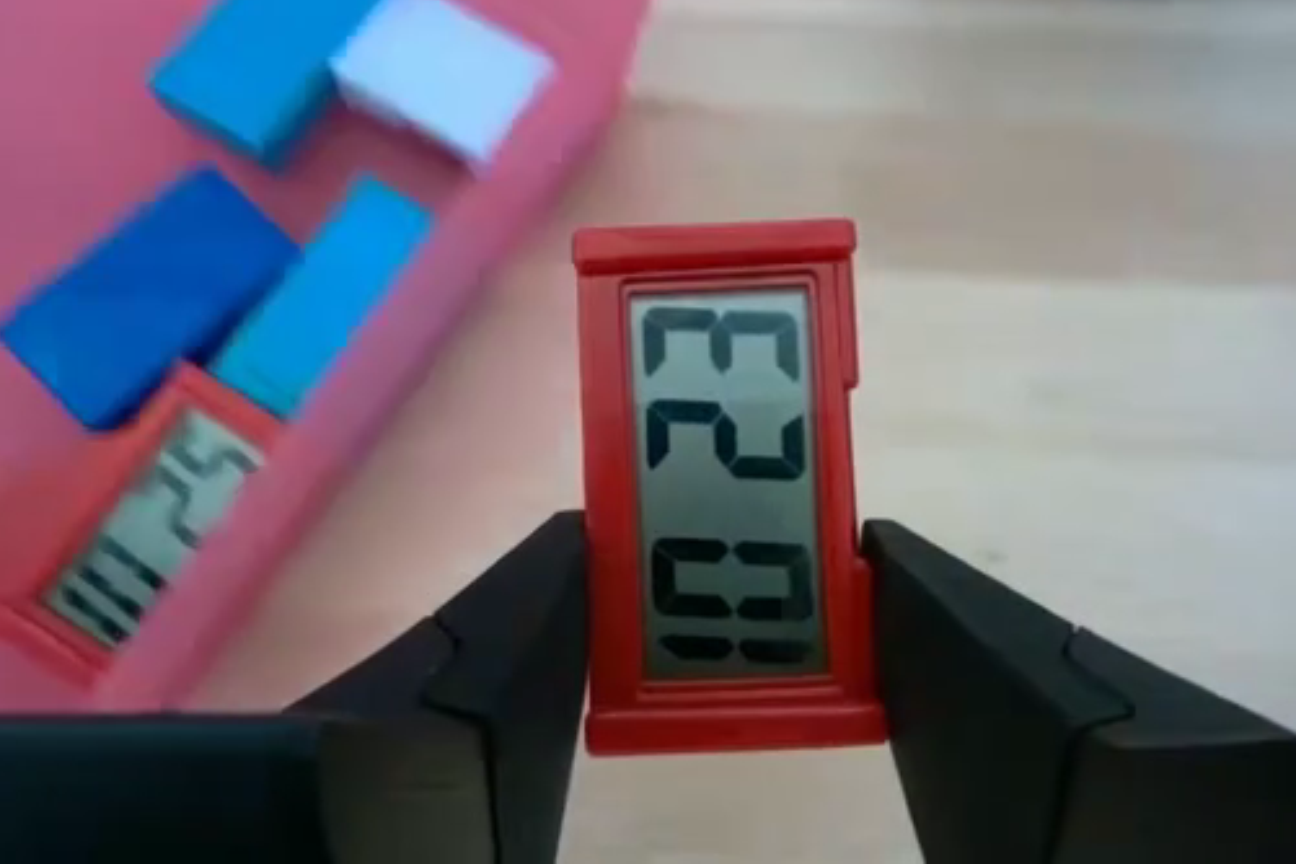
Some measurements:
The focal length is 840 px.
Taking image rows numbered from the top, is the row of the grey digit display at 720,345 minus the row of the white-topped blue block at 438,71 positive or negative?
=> Positive
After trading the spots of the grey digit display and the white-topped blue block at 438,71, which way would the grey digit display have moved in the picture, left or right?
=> Left
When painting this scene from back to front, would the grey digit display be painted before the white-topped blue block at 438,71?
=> No
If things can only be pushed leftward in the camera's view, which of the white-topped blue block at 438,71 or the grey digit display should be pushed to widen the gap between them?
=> The white-topped blue block
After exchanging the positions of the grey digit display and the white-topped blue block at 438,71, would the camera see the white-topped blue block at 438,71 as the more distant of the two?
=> No
